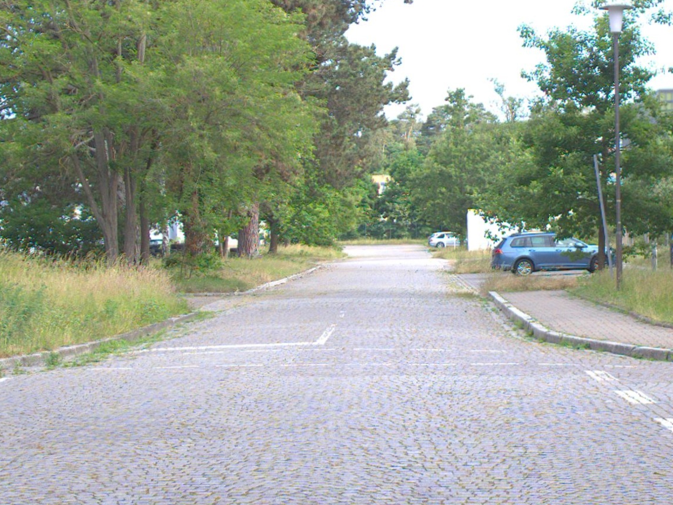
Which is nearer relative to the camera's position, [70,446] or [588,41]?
[70,446]

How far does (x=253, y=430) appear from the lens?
1448 centimetres

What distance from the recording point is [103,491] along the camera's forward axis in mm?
11297

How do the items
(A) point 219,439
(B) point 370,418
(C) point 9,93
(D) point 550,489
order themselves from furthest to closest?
(C) point 9,93
(B) point 370,418
(A) point 219,439
(D) point 550,489

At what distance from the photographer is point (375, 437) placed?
1404 centimetres

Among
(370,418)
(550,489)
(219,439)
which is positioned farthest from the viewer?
(370,418)

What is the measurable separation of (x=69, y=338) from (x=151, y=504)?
14.4 metres

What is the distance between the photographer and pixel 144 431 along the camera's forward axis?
47.9 ft

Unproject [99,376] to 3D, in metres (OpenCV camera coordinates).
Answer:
(-2.43, 1.26, 20.78)

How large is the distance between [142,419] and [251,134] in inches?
1343

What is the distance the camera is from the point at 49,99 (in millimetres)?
56667

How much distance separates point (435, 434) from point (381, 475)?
2407 mm

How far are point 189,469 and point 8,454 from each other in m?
1.73

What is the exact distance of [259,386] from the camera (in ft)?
61.2

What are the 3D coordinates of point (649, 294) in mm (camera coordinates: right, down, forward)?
(5058, 677, 32732)

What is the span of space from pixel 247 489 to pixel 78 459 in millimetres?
2071

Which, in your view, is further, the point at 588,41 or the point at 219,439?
the point at 588,41

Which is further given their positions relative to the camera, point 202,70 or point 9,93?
point 9,93

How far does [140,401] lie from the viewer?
57.2 ft

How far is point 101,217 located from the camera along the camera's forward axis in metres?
55.5

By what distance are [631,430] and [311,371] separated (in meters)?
7.00

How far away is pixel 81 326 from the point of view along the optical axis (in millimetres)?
26616

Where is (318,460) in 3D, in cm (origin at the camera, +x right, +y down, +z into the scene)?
(-11, 130, 1274)
